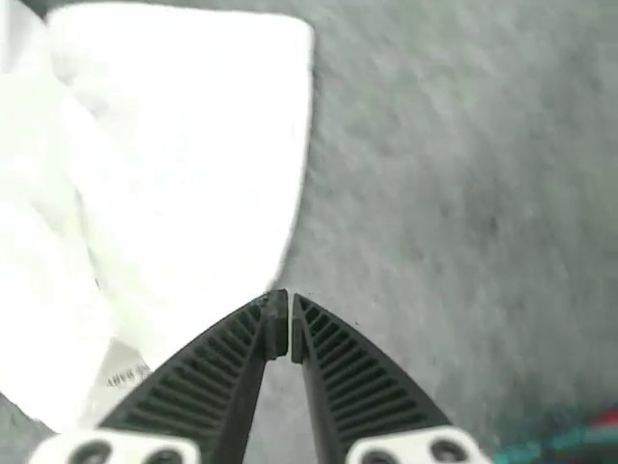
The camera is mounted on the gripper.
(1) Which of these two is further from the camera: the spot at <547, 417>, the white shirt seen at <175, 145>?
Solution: The spot at <547, 417>
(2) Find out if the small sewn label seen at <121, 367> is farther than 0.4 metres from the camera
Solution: No
